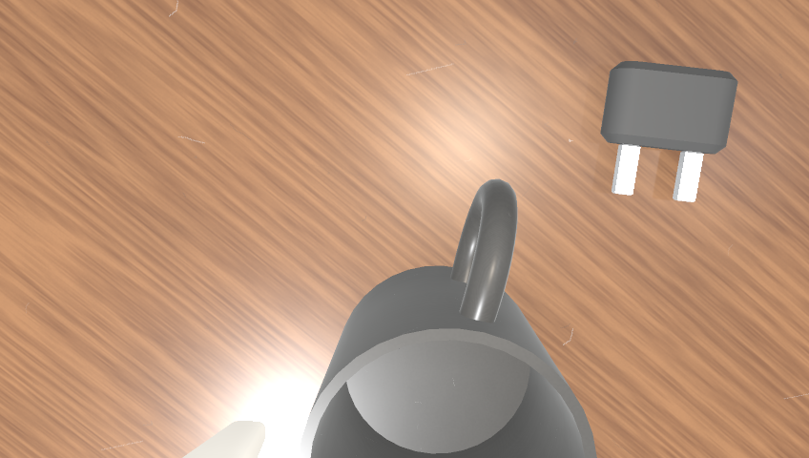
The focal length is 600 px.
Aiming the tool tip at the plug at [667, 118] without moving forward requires 6.0 cm right and 4.8 cm up.
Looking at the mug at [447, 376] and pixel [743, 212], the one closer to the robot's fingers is the mug at [447, 376].
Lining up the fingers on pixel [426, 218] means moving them 2.0 cm left and 1.2 cm up.
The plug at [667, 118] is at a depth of 20.0 cm.
